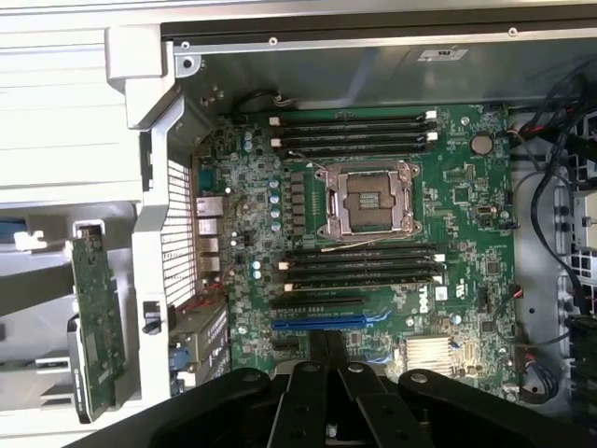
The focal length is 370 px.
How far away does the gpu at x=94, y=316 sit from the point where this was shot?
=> 317 mm, roughly.
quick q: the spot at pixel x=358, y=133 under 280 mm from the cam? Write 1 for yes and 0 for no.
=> 0
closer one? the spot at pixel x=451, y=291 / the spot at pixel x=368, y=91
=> The spot at pixel x=368, y=91 is closer to the camera.
